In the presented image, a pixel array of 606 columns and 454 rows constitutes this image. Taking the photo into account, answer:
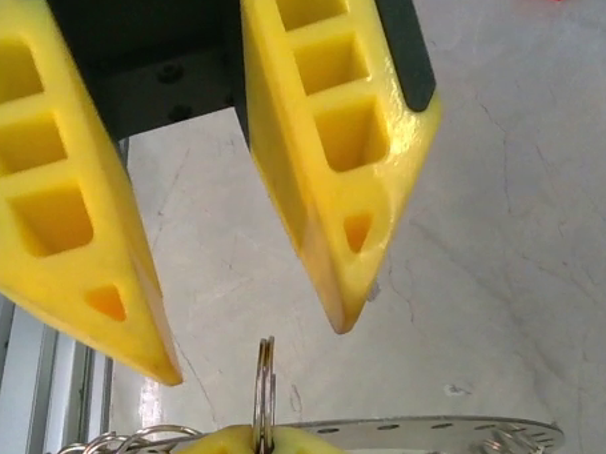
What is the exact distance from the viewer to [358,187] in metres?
0.083

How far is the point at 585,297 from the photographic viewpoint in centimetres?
26.0

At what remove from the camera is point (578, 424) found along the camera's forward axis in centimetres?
22.7

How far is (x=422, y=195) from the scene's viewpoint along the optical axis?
30.3 cm

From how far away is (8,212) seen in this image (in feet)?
0.240

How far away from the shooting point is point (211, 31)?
121 millimetres

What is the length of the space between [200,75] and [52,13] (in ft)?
0.161

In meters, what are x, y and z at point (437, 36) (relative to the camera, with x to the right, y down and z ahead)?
(0.092, -0.132, 0.381)

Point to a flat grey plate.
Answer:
(434, 432)

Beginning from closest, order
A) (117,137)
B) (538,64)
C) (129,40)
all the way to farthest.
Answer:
1. (129,40)
2. (117,137)
3. (538,64)

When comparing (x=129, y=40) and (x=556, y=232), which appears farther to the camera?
(x=556, y=232)

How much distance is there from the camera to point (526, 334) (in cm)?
25.1

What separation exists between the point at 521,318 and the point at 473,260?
37 mm

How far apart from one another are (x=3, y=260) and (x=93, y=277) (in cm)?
1.3

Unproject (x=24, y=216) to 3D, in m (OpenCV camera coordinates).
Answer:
(-0.042, -0.002, 0.076)

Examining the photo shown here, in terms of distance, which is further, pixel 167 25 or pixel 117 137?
pixel 117 137

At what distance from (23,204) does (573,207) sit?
0.929 feet

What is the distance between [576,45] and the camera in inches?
14.23
